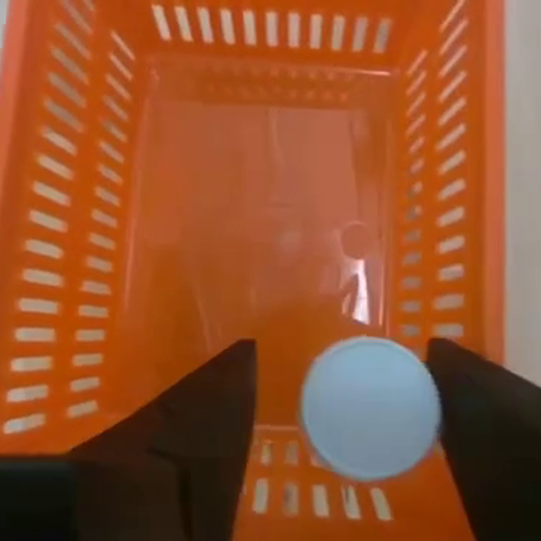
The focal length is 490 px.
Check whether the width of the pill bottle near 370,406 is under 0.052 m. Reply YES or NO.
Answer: YES.
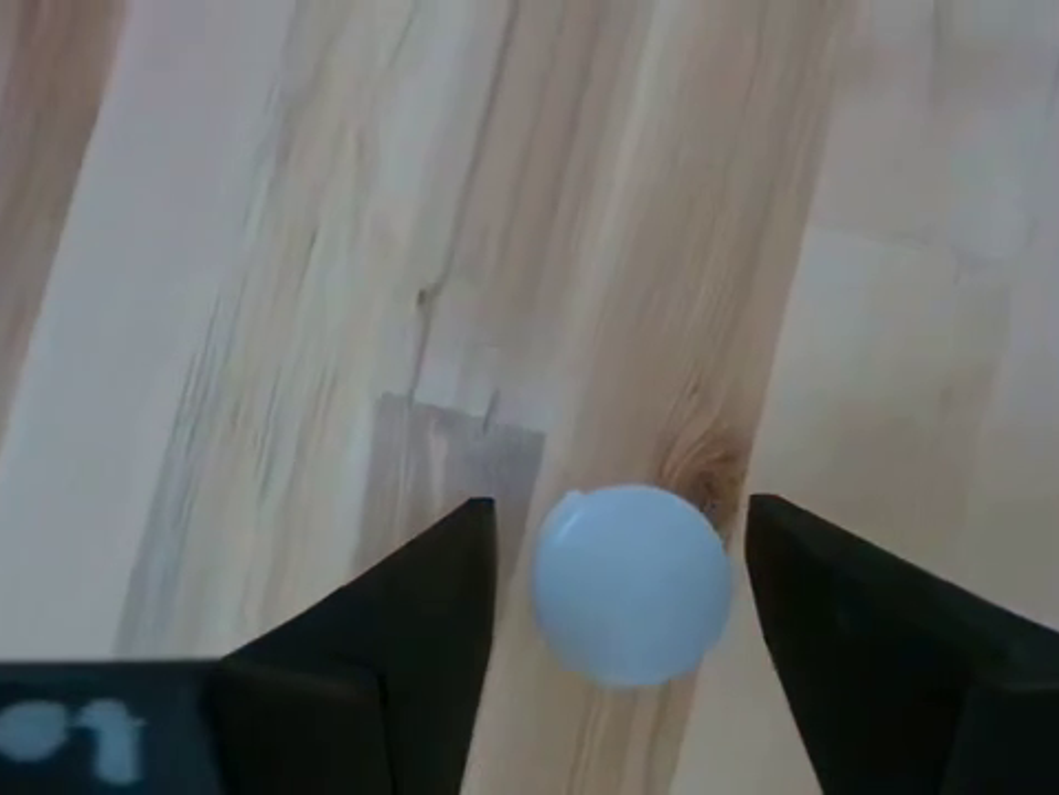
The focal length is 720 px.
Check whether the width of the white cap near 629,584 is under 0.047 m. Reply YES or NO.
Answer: YES.
